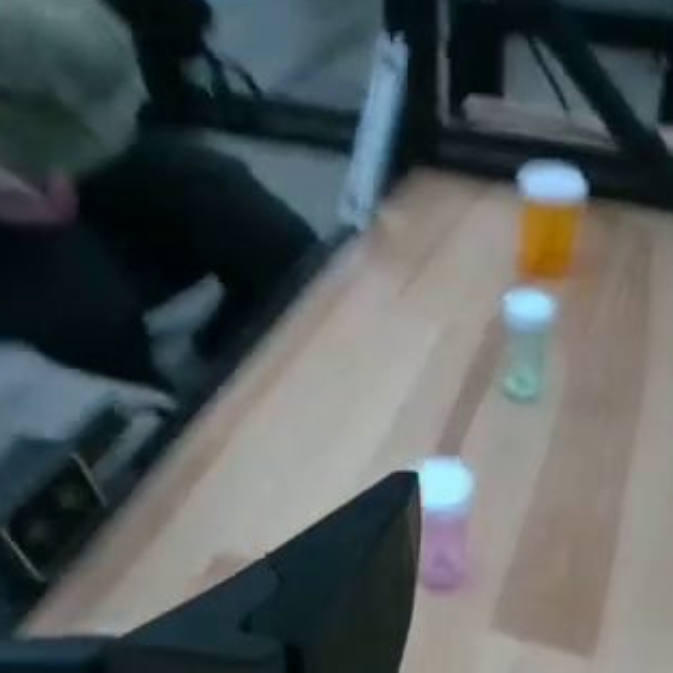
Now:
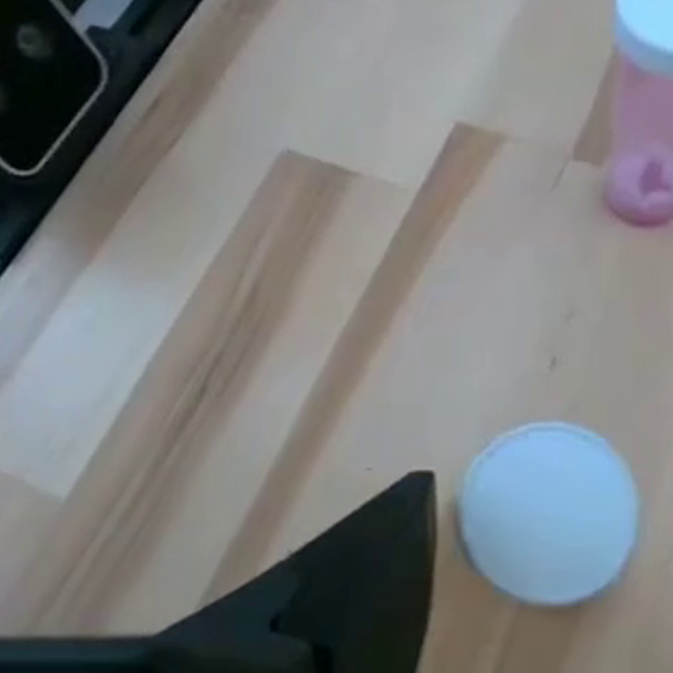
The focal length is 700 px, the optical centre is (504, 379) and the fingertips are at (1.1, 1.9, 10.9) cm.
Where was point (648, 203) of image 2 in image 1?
[440, 575]
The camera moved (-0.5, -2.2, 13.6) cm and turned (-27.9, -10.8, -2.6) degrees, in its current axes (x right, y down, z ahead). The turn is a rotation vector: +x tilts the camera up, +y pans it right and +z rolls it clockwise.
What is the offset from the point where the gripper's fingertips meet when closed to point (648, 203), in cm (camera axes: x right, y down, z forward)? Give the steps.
In image 1: (440, 575)
Lens distortion: small
Without the rotation = (440, 575) rotated by (27.9, 10.8, 2.6) degrees = (574, 226)
Parallax in x = 574 − 648 = -74 px
Pixels from centre = 574 − 504 = 70 px
Depth = (focal length × move right − pixels from centre × move ahead) / parallax = (700 × (-0.5) − 70 × 13.6) / (-74) = (-350 − 952) / (-74) = -1302 / (-74) = 17.6 cm
Right of the camera = (x − centre x) × depth / focal length = (648 − 504) × 17.6 / 700 = 3.6 cm
Down from the camera = (y − centre y) × depth / focal length = (203 − 379) × 17.6 / 700 = -4.4 cm
From the fingertips = (right, down, depth) − fingertips = (3.6, -4.4, 17.6) − (1.1, 1.9, 10.9) = (2.5, -6.3, 6.7) cm
Between the fingers? no
